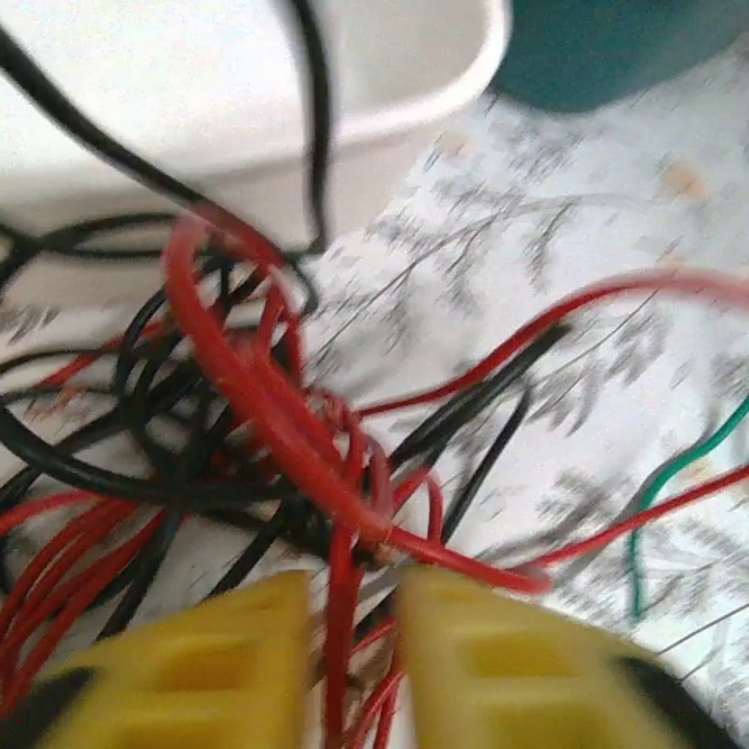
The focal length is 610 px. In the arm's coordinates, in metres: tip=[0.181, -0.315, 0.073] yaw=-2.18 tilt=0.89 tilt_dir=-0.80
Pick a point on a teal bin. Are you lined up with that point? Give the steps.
Teal bin: at (581, 55)
Spot straight below the gripper: (300, 616)
Offset right in the picture ≈ 0.083 m
Offset up in the picture ≈ 0.170 m
Picture right, in the arm's axes = (cos(yaw), sin(yaw)) = (cos(-2.18), sin(-2.18)) = (-0.572, -0.820)
Picture up, in the arm's axes = (-sin(yaw), cos(yaw)) = (0.820, -0.572)
Move = offset right × picture right + offset up × picture up = 0.083 × (-0.572, -0.820) + 0.170 × (0.820, -0.572) = (0.092, -0.165) m
Target = tip + move = (0.181, -0.315) + (0.092, -0.165) = (0.273, -0.480) m
Length of the move = √(0.092² + (-0.165)²) = 0.189 m
Lined up (within 0.02 m)? 0.189 ≥ 0.02, so no
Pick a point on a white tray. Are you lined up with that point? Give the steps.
White tray: at (192, 85)
Spot straight below the gripper: (300, 616)
Offset right in the picture ≈ -0.041 m
Offset up in the picture ≈ 0.164 m
Picture right, in the arm's axes = (cos(yaw), sin(yaw)) = (cos(-2.18), sin(-2.18)) = (-0.572, -0.820)
Picture up, in the arm's axes = (-sin(yaw), cos(yaw)) = (0.820, -0.572)
Move = offset right × picture right + offset up × picture up = -0.041 × (-0.572, -0.820) + 0.164 × (0.820, -0.572) = (0.158, -0.060) m
Target = tip + move = (0.181, -0.315) + (0.158, -0.060) = (0.339, -0.375) m
Length of the move = √(0.158² + (-0.060)²) = 0.169 m
Lined up (within 0.02 m)? 0.169 ≥ 0.02, so no
